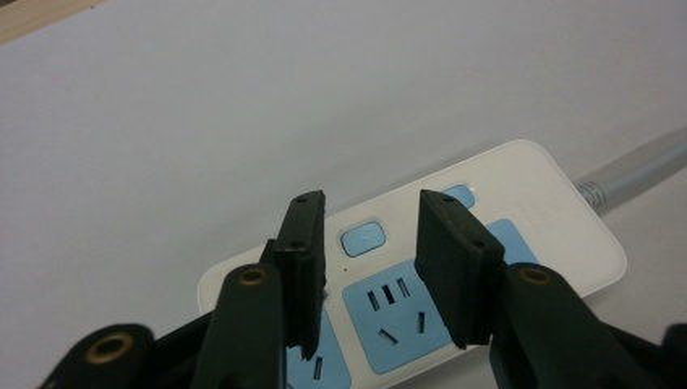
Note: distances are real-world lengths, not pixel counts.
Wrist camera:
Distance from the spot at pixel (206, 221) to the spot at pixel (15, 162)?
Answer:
14.2 centimeters
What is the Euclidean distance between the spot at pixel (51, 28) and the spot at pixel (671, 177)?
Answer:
43.3 centimeters
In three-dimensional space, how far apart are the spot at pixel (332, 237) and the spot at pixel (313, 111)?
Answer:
9.8 centimeters
